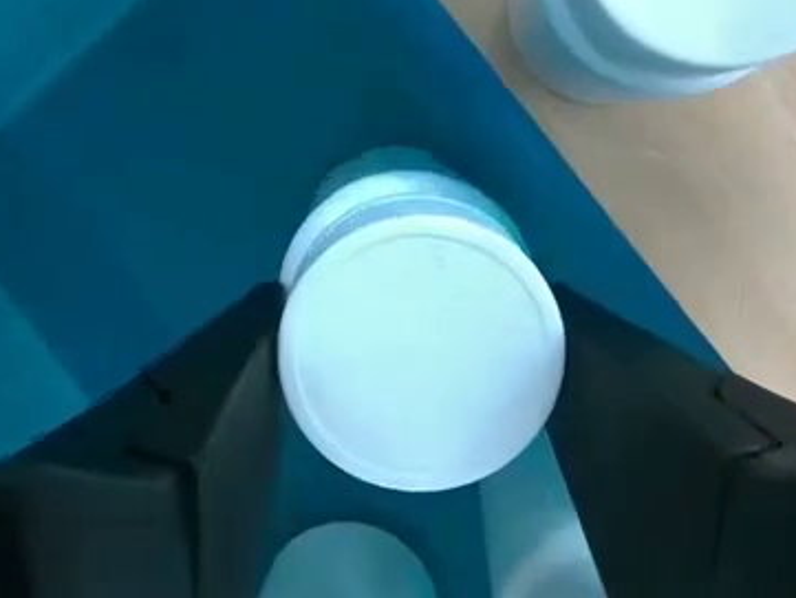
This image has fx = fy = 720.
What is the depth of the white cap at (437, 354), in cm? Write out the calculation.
Actual span ≈ 3.5 cm
Endpoints: (281, 354), (563, 354)
Span in pixels = 563 - 281 = 282 px
Distance = focal length * actual span / span in pixels = 720 * 3.5 / 282 = 8.9 cm
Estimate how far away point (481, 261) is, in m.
0.087
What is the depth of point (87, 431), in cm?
6.2
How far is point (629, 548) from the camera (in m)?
0.079
